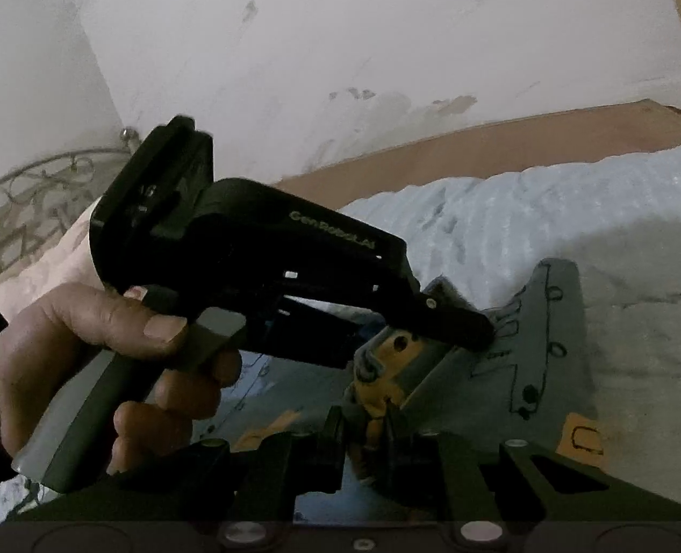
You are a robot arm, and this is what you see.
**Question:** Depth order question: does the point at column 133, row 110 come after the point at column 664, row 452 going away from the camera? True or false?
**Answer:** True

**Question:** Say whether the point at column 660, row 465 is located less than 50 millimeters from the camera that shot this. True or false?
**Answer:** False

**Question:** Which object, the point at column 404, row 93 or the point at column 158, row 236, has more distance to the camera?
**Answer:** The point at column 404, row 93

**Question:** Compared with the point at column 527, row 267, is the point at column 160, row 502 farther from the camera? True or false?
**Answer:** False

